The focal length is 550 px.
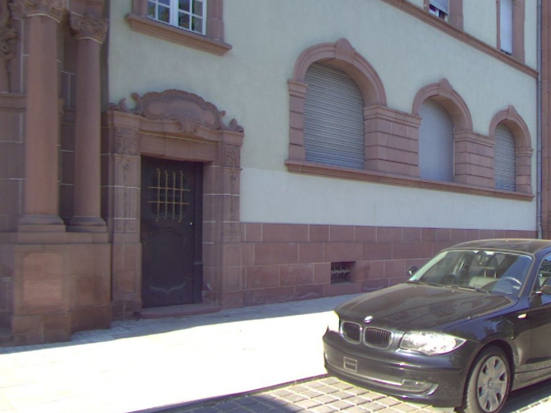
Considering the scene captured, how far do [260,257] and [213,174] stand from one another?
1660 mm

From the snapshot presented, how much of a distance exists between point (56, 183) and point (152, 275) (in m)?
2.51

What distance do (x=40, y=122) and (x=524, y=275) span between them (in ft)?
18.7

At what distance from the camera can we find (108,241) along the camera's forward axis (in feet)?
26.2

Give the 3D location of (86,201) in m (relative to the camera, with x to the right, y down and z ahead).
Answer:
(-2.51, -0.06, 7.56)

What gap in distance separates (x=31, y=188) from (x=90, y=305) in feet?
5.34

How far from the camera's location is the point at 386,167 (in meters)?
12.4

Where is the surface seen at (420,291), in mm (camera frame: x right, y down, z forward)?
(1371, 770, 5062)

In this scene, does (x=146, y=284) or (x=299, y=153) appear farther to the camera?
(x=299, y=153)

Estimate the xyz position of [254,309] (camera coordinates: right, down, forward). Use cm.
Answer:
(-33, 164, 905)

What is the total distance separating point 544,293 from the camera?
496cm

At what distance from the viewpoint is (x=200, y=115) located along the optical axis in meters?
9.02

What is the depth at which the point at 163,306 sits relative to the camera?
8.89 metres

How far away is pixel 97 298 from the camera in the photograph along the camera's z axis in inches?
293

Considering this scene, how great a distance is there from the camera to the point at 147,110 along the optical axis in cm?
853

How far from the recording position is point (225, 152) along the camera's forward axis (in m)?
9.41

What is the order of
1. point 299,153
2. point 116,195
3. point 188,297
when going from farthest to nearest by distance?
1. point 299,153
2. point 188,297
3. point 116,195

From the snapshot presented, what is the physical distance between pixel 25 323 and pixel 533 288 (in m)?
5.54

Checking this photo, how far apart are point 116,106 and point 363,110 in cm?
625

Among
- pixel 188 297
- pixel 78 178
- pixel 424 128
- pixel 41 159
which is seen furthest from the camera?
pixel 424 128

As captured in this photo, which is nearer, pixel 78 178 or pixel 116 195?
pixel 78 178

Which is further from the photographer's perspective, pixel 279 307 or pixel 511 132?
pixel 511 132

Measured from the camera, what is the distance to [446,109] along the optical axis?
1501 centimetres
